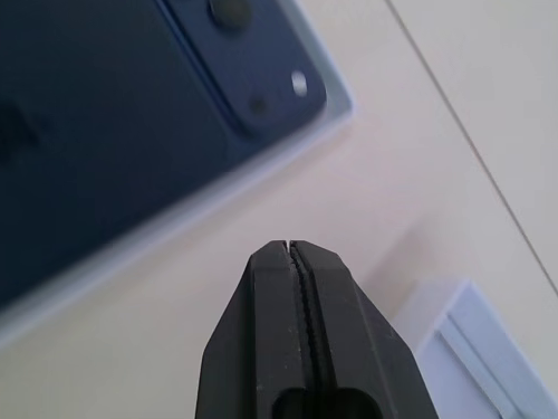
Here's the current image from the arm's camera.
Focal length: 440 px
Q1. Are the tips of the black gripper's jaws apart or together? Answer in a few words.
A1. Together

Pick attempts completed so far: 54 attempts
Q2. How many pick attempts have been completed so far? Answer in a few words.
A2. 54 attempts

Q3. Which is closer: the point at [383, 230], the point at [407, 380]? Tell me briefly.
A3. Going with the point at [407, 380].

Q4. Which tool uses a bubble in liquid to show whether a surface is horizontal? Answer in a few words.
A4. A spirit level

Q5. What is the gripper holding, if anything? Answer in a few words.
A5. Nothing

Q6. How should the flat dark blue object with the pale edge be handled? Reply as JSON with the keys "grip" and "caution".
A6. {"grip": "hold it gently by its edges", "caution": "avoid scratching or pressing hard on the dark surface"}

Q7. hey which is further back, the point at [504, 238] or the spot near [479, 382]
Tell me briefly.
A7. My answer is the point at [504, 238].

